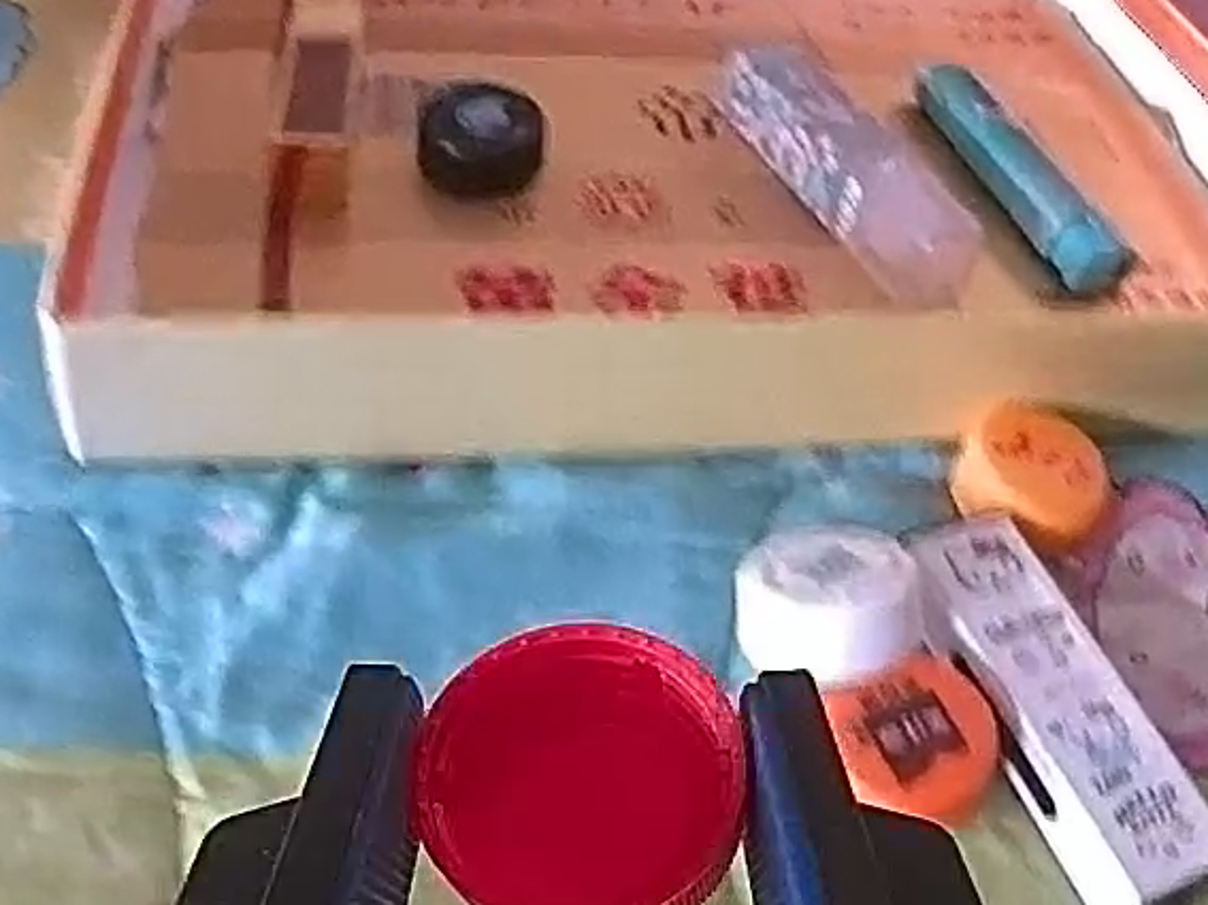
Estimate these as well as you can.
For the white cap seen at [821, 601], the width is 2.9 centimetres.
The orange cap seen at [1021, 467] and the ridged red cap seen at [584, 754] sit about 14.4 centimetres from each other.
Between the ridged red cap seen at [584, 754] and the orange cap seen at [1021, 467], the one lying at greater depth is the orange cap.
